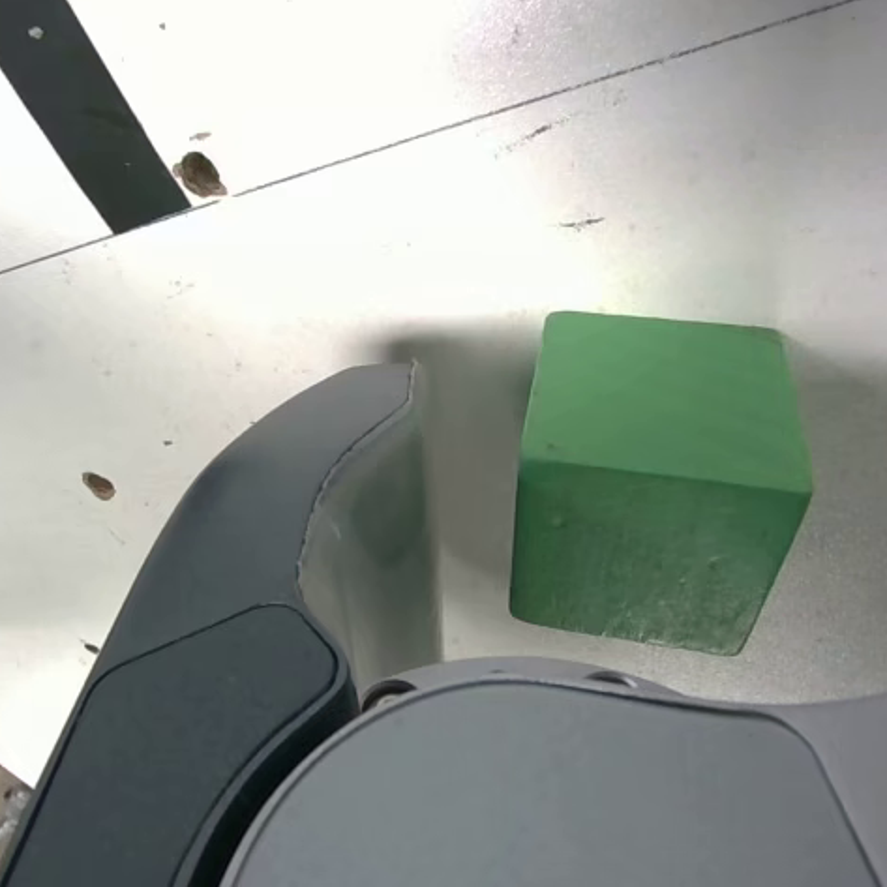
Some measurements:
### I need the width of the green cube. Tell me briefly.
1.5 inches wide.

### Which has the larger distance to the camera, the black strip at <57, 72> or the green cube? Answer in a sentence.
That's the black strip.

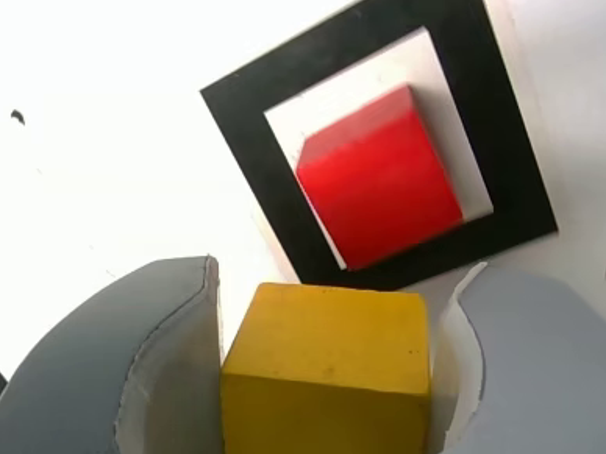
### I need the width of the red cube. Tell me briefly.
1.6 inches wide.

